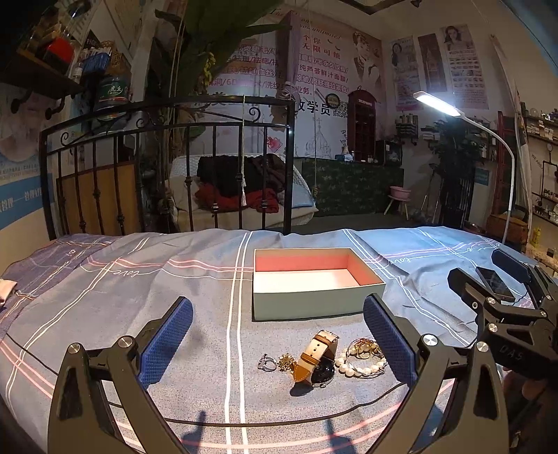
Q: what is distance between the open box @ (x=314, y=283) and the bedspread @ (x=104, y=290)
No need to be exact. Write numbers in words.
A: Four hundred four millimetres
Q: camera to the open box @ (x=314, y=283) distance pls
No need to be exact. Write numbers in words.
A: Three hundred eighty-nine millimetres
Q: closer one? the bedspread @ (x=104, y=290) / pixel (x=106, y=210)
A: The bedspread @ (x=104, y=290)
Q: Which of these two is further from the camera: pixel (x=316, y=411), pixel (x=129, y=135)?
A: Pixel (x=129, y=135)
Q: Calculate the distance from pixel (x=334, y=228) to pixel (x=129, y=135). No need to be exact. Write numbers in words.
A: Two thousand eighty-four millimetres
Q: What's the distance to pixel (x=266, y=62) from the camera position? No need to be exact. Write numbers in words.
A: Two thousand one hundred sixty-three millimetres
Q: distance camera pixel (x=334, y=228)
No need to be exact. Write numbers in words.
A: Two thousand two hundred sixty-nine millimetres
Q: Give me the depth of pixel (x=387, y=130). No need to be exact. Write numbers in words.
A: Three thousand sixty-two millimetres
